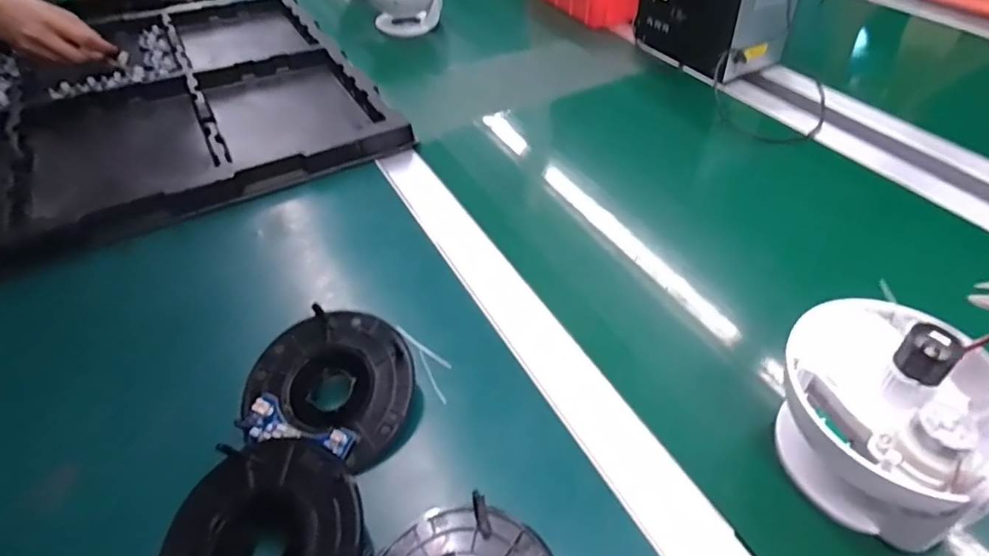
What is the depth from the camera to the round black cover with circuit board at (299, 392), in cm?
34.1
